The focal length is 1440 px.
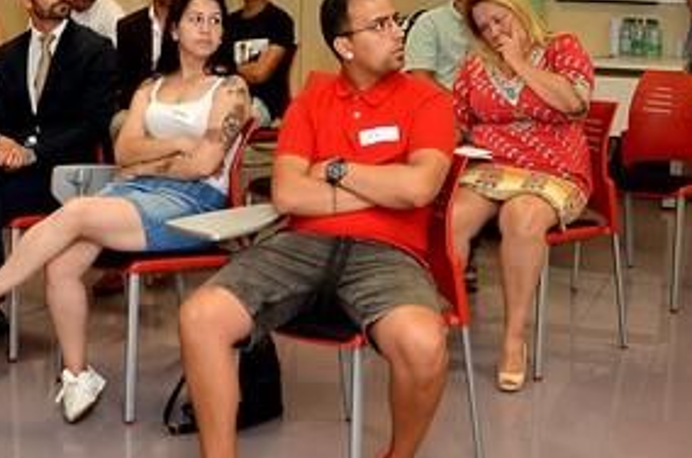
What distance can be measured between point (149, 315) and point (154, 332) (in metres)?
0.21

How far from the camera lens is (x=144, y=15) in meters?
5.59

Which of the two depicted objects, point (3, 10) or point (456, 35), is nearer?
point (456, 35)

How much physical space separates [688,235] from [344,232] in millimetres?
3520

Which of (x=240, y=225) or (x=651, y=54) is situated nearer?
(x=240, y=225)

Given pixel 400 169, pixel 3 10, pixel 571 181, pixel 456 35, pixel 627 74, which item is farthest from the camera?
pixel 3 10

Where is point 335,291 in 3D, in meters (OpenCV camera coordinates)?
(-0.03, 0.14, 3.39)

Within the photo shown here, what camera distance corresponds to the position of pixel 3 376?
4.26m

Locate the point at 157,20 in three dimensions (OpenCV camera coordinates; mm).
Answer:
(-751, -829, 5665)

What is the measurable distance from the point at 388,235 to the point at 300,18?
5.17 meters

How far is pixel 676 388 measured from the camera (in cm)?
436

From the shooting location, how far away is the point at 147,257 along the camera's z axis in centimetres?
388

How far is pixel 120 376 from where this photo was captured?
14.1 ft

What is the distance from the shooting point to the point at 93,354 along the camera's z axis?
14.8 ft

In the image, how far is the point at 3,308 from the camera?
4.72m

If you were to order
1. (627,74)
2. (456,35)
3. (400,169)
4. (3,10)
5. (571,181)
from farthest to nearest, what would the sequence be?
(3,10) > (627,74) > (456,35) > (571,181) > (400,169)

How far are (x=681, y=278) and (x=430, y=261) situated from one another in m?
2.28

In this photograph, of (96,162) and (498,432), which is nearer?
(498,432)

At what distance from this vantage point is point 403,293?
328 cm

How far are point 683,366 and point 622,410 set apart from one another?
52 centimetres

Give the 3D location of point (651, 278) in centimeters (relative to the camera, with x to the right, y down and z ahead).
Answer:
(119, 19, 573)

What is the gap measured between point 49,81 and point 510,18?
1451 millimetres

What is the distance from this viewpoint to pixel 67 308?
3.89 meters
